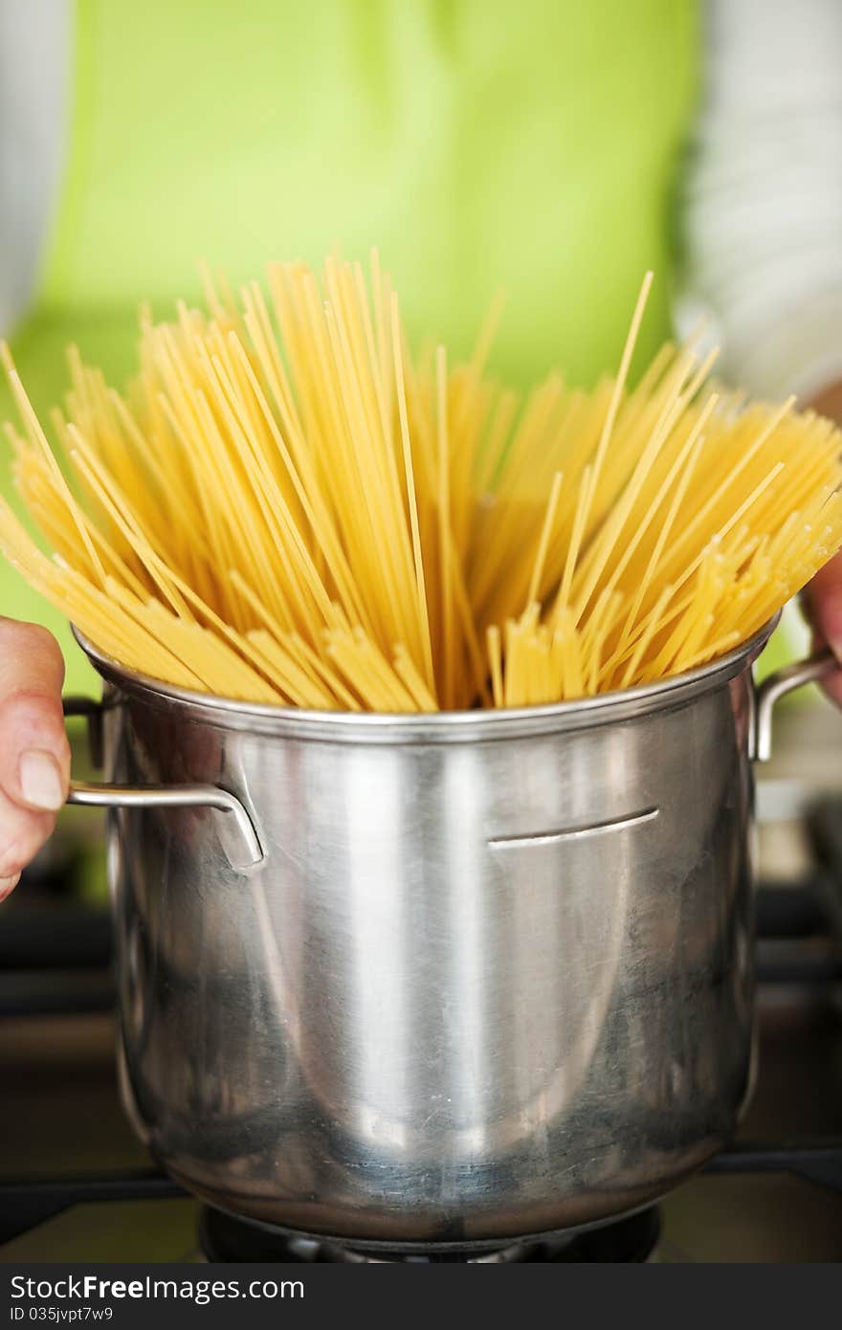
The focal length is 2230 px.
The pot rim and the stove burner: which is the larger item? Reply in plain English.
Comparing the pot rim with the stove burner by longest dimension, the larger is the pot rim.
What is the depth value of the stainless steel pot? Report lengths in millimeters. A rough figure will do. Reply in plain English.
From the viewpoint of this photo, the stainless steel pot is 605 millimetres away.
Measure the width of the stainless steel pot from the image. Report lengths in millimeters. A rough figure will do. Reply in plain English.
The width of the stainless steel pot is 176 millimetres.
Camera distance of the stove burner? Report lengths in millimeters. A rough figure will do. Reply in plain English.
The z-distance from the camera to the stove burner is 693 millimetres.
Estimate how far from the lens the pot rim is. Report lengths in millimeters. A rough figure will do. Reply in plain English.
As far as I can tell, the pot rim is 577 millimetres from the camera.
